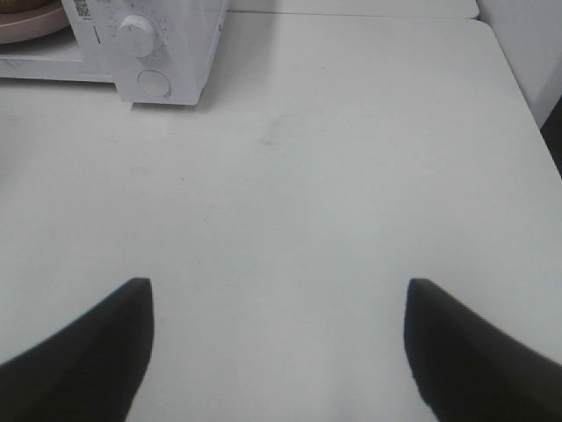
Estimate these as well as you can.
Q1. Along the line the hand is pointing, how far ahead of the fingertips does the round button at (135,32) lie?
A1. 36 centimetres

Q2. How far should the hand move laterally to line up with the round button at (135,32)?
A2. 13 centimetres left

